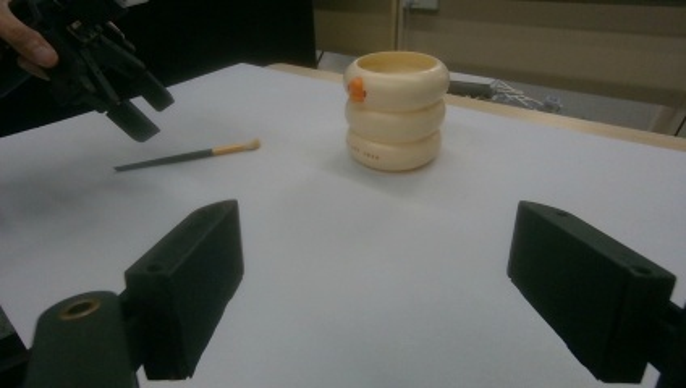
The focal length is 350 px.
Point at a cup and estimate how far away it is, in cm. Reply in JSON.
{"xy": [397, 109], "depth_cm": 32.3}
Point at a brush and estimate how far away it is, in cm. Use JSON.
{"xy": [186, 156], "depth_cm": 41.2}
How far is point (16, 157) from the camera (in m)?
0.43
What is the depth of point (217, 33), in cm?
139.2
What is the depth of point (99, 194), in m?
0.36
